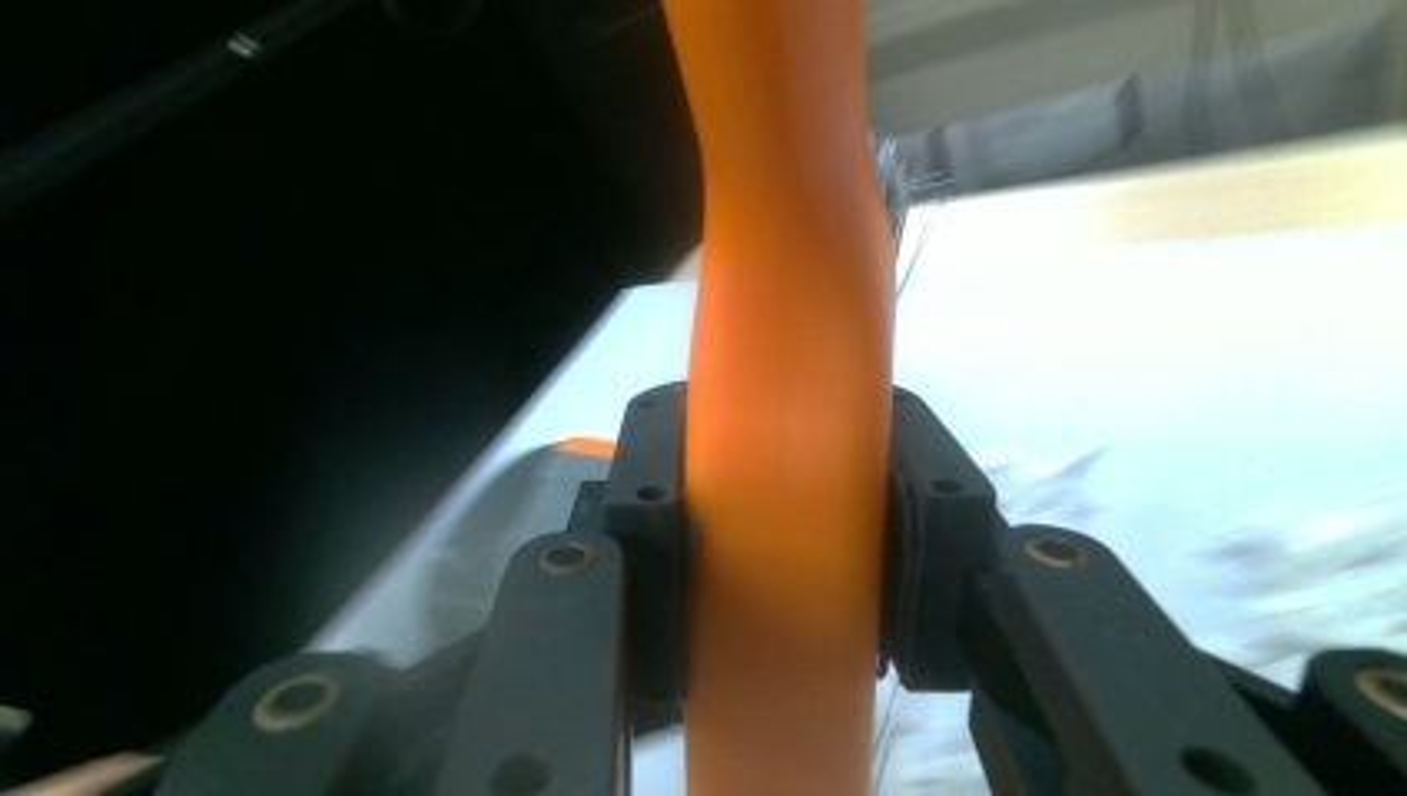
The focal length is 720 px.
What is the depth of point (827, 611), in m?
0.083
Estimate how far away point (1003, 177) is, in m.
1.698
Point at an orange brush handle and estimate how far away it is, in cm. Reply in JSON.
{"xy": [794, 326], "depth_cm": 8.0}
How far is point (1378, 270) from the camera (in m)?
0.266
